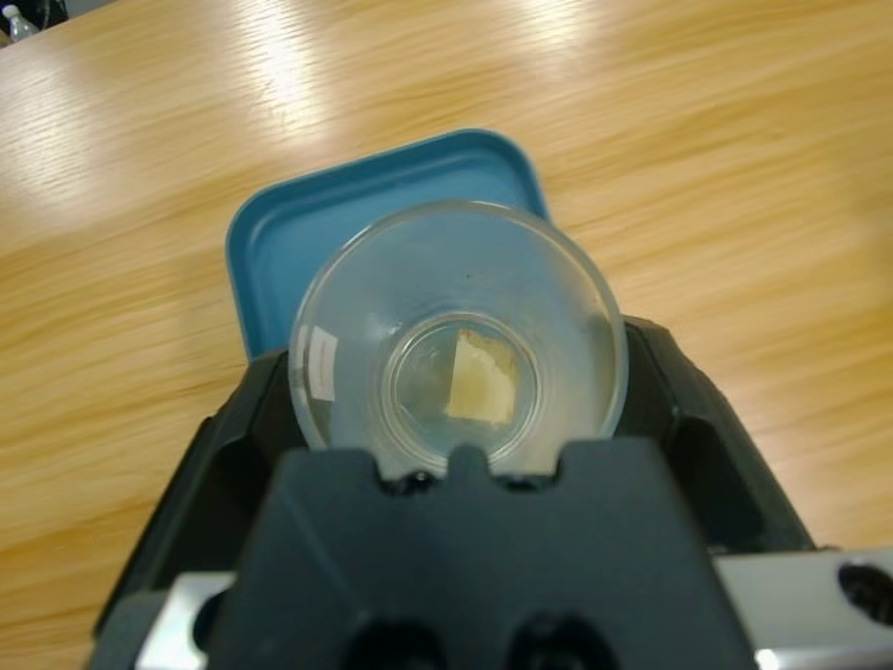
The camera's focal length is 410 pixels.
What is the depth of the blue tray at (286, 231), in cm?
22.4
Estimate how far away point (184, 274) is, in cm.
24.1
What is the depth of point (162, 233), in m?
0.24
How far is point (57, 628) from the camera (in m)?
0.22
